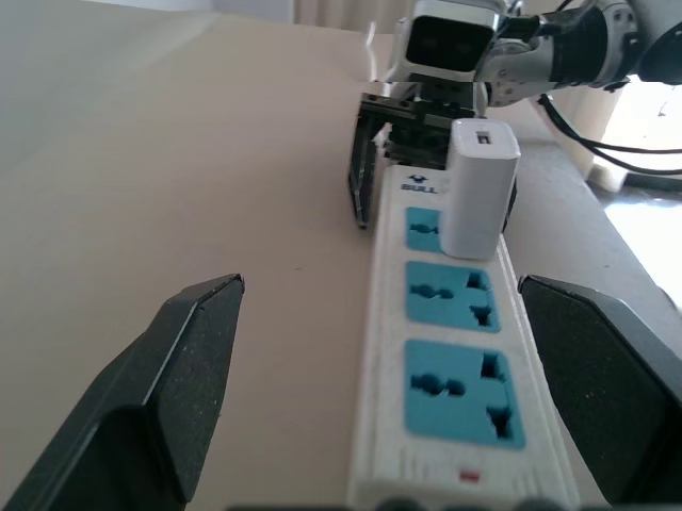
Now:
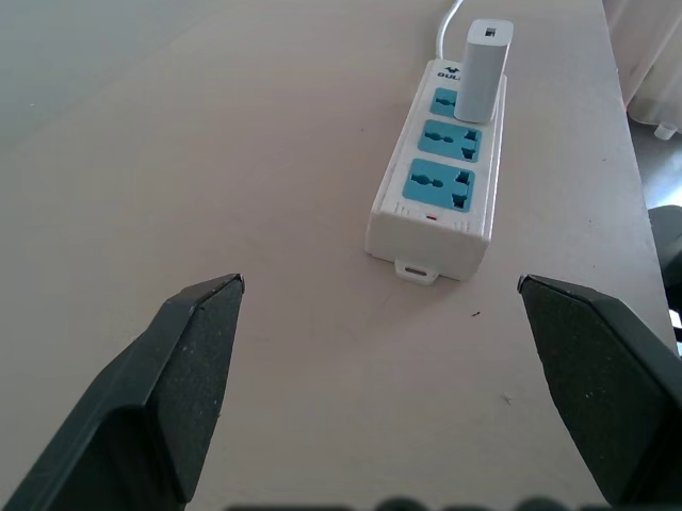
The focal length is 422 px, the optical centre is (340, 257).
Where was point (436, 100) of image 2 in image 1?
[410, 227]
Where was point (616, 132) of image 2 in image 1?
[601, 226]
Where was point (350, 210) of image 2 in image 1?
[308, 422]
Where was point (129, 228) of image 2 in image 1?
out of view
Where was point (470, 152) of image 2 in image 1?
[484, 313]
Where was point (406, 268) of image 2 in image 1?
out of view
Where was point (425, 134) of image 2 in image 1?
[411, 289]
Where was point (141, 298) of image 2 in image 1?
out of view
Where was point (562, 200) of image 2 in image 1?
hidden
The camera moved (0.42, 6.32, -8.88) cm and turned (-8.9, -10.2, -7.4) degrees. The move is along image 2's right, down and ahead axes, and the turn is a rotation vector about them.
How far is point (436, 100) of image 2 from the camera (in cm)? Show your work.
In image 1: (410, 227)
Lens distortion: small
Corrected for the turn = (410, 227) rotated by (8.9, 10.2, 7.4) degrees = (501, 172)
Disparity in y = 172 - 100 = 72 px
Pixels from centre = 172 - 257 = -85 px
Depth = (focal length × move down - pixels from centre × move ahead) / disparity = (422 × 6.32 - (-85) × (-8.88)) / 72 = (2667.04 - 754.8) / 72 = 1912.24 / 72 = 26.6 cm
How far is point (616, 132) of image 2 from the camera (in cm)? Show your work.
In image 1: (601, 226)
Lens distortion: small
Corrected for the turn = (601, 226) rotated by (8.9, 10.2, 7.4) degrees = (733, 195)
Disparity in x = 733 - 616 = 117 px
Pixels from centre = 733 - 340 = 393 px
Depth = (focal length × move right - pixels from centre × move ahead) / disparity = (422 × 0.42 - 393 × (-8.88)) / 117 = (177.24 - (-3489.84)) / 117 = 3667.08 / 117 = 31.3 cm
